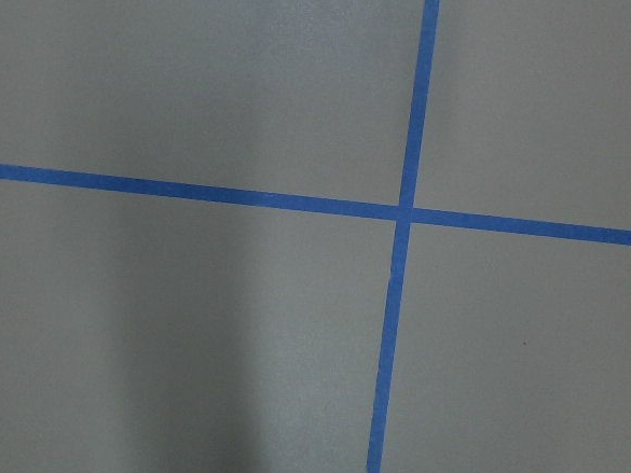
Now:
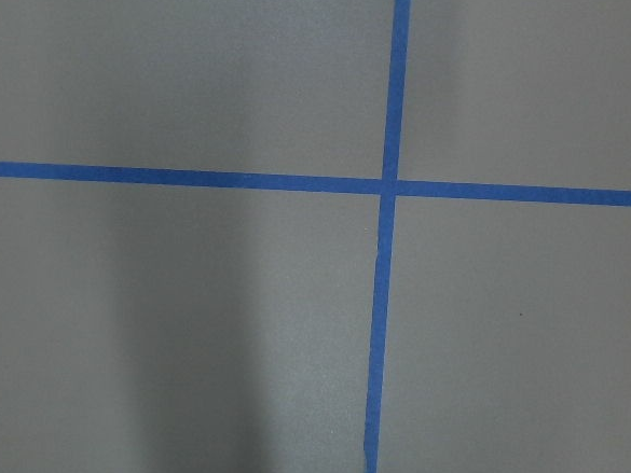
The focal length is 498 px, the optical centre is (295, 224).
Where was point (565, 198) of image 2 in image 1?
[572, 234]
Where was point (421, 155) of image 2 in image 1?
[437, 185]
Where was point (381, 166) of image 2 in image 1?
[398, 193]
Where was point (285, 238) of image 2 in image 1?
[302, 257]
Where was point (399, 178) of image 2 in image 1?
[415, 206]
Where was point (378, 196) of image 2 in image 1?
[393, 222]
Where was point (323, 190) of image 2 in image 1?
[341, 213]
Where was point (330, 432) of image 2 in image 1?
[334, 449]
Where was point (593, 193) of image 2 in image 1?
[598, 231]
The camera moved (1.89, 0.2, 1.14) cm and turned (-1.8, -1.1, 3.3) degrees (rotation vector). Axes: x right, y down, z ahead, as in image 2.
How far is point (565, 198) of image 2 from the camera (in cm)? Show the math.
In image 1: (572, 234)
Lens distortion: small
With the camera's turn undone = (572, 234) rotated by (1.8, 1.1, -3.3) degrees = (584, 202)
Parallax in x = 584 - 565 = 19 px
Pixels from centre = 584 - 295 = 289 px
Depth = (focal length * move right - pixels from centre * move ahead) / parallax = (498 * 1.89 - 289 * 1.14) / 19 = (941.22 - 329.46) / 19 = 611.76 / 19 = 32.2 cm
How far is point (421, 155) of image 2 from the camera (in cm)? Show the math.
In image 1: (437, 185)
Lens distortion: small
With the camera's turn undone = (437, 185) rotated by (1.8, 1.1, -3.3) degrees = (445, 160)
Parallax in x = 445 - 421 = 24 px
Pixels from centre = 445 - 295 = 150 px
Depth = (focal length * move right - pixels from centre * move ahead) / parallax = (498 * 1.89 - 150 * 1.14) / 24 = (941.22 - 171) / 24 = 770.22 / 24 = 32.1 cm
